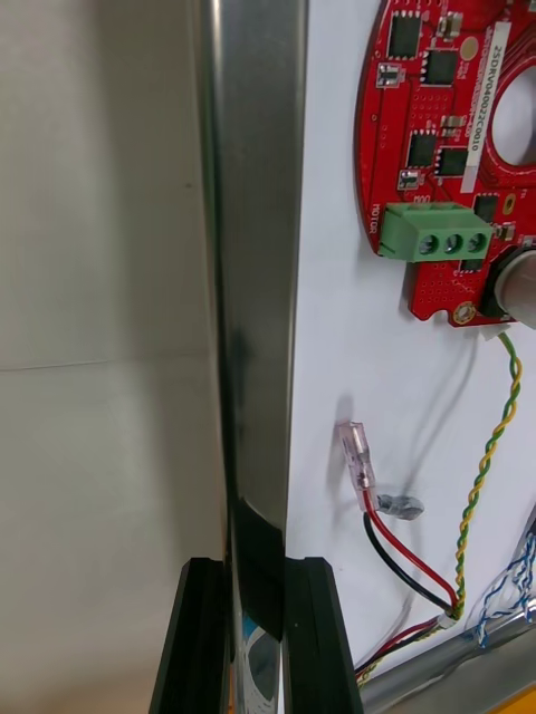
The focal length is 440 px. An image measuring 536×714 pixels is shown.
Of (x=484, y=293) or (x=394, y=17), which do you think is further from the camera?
(x=484, y=293)

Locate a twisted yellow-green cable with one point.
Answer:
(497,436)

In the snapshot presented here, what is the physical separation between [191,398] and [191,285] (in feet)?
0.123

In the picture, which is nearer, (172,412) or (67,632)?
(172,412)

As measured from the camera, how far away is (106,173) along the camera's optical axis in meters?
0.101

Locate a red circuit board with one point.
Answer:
(436, 145)

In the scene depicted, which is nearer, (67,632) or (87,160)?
(87,160)

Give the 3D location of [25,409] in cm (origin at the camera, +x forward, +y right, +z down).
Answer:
(12.4, -6.6, 1.5)

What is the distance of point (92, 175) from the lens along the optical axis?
10.0 centimetres

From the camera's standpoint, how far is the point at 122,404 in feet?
0.433

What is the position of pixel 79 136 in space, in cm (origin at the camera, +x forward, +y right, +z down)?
(9.6, -3.9, -4.8)

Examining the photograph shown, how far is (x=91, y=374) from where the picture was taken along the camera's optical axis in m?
0.124

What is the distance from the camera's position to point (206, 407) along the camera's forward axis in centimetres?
14.2

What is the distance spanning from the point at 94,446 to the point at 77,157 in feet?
0.272

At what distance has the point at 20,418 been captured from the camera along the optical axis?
0.125 m

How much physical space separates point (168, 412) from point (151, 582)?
0.083 meters

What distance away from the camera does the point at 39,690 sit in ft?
0.617

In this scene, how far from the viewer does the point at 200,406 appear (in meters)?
0.141
